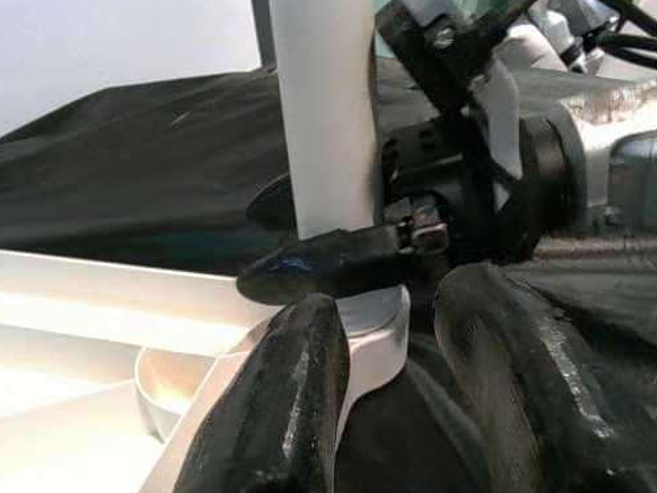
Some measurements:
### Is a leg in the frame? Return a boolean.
true

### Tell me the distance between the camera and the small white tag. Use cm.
I'd need a view that shows the small white tag, and this one doesn't.

